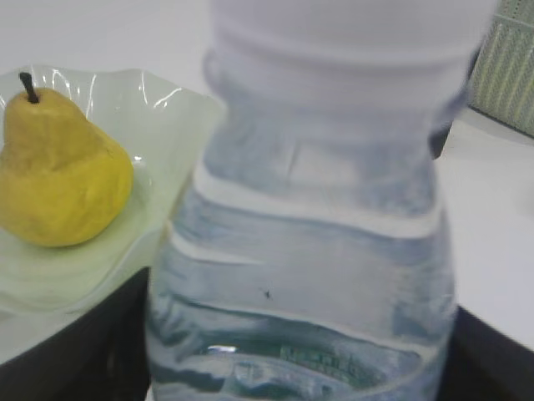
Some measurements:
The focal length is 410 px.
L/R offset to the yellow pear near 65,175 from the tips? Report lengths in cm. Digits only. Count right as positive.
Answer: -10.9
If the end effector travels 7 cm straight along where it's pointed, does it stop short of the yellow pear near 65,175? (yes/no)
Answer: yes
